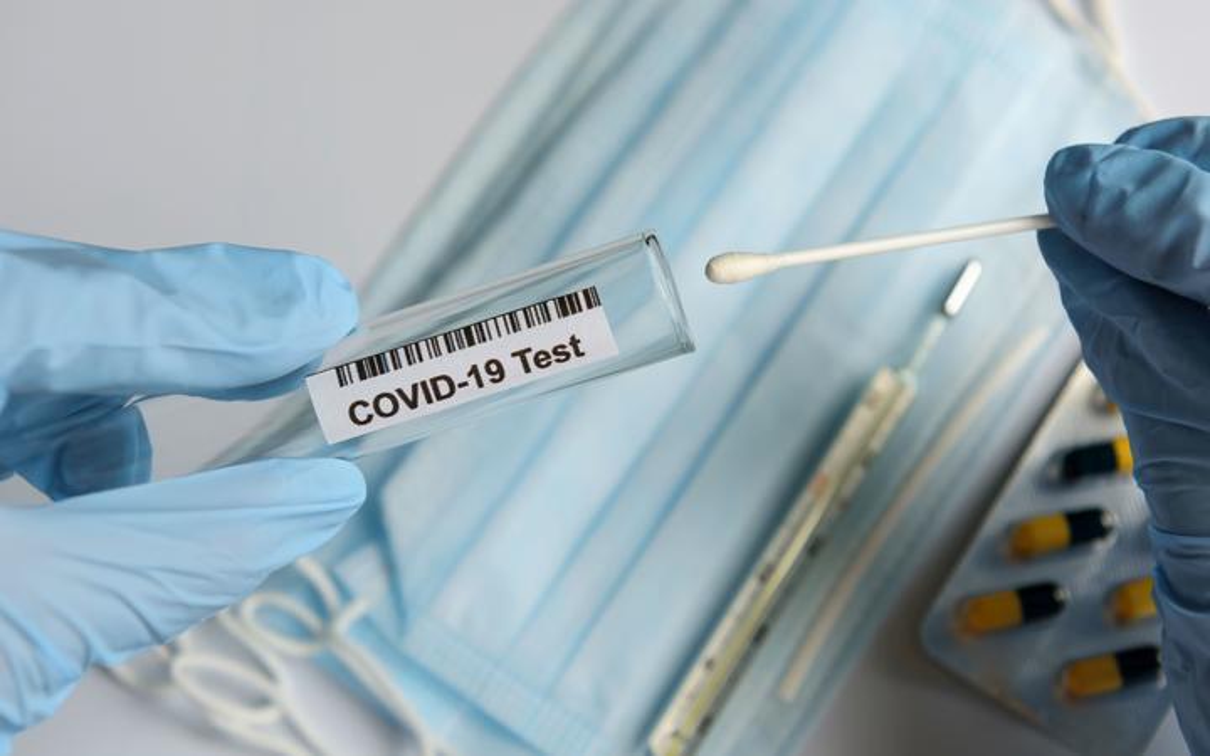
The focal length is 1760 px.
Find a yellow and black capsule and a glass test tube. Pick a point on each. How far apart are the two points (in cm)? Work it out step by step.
Yellow and black capsule: at (1059, 531), depth ≈ 33.1 cm
Glass test tube: at (432, 365), depth ≈ 25.4 cm
Offset across the image ≈ 11.5 cm
Depth offset = 33.1 - 25.4 = 7.7 cm
Total distance = √(offset across the image² + depth offset²) = √(11.5² + 7.7²) = 13.8 cm
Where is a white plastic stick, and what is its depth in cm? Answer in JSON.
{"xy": [868, 247], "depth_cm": 26.3}
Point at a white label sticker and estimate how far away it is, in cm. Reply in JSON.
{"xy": [461, 363], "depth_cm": 25.4}
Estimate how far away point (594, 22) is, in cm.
34.1
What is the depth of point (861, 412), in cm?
32.6
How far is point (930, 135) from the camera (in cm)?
33.2
